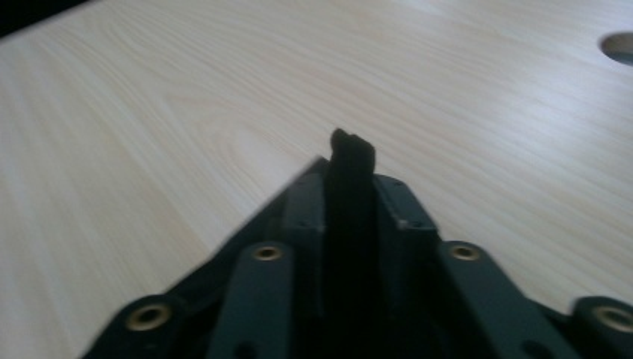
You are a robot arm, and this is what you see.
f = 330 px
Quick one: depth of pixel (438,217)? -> about 18 cm
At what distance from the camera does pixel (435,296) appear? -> about 7 cm
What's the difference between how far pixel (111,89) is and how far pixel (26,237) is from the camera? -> about 9 cm
